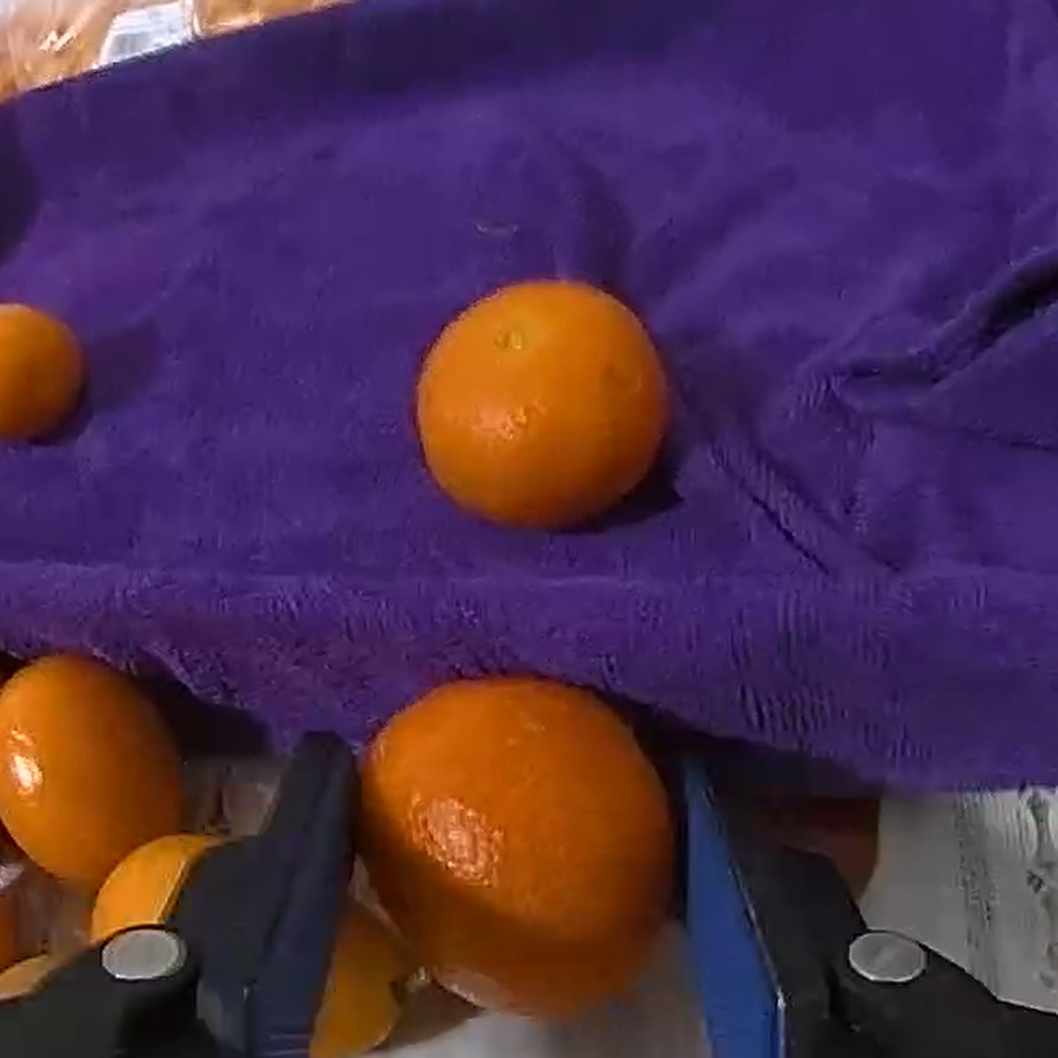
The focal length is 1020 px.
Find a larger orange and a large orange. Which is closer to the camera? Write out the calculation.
Larger orange: pixel (542, 388), depth ≈ 14.8 cm
Large orange: pixel (515, 831), depth ≈ 10.1 cm
Depths: 10.1 < 14.8
Closer: large orange
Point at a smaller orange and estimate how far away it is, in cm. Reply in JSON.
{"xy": [15, 366], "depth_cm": 20.6}
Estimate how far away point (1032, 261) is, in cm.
14.3
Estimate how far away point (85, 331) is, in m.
0.25
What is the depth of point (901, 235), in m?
0.19
